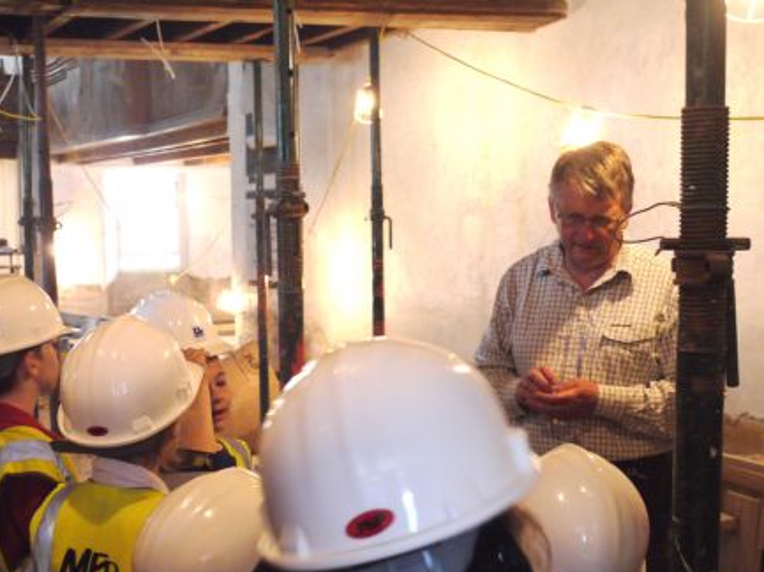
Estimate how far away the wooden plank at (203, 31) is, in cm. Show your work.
Endpoints: (179, 40), (223, 22)
Real size ≈ 30.7 cm
Apparent size = sqrt((223 - 179)^2 + (40 - 22)^2) = 48 px
Focal length ≈ 1000 px
Distance = focal length * real size / apparent size = 1000 * 30.7 / 48 = 639.6 cm
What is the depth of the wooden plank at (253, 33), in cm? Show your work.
Endpoints: (234, 39), (269, 39)
Real size ≈ 24.1 cm
Apparent size = 269 - 234 = 35 px
Distance = focal length * real size / apparent size = 1000 * 24.1 / 35 = 688.6 cm
